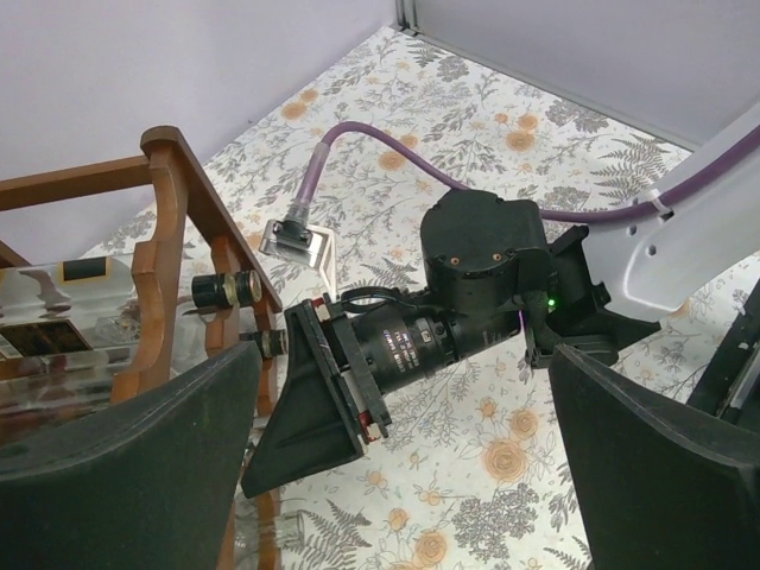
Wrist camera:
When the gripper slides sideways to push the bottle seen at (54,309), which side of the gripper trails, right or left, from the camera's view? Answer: Right.
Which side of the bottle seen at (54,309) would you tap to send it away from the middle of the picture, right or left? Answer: Right.
